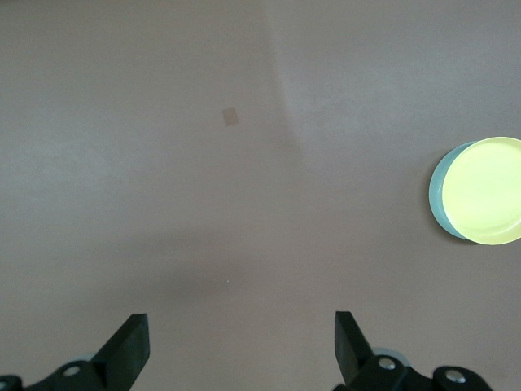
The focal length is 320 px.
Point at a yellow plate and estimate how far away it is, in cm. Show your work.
Pixel: (482, 183)
Endpoints: (481, 140), (481, 243)
Apparent size = 243 - 140 = 103 px
Actual size ≈ 17.8 cm
Distance = focal length × actual size / apparent size = 320 × 17.8 / 103 = 55.3 cm
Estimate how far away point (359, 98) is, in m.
0.55
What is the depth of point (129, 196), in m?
0.58
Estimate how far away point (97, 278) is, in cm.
60.4
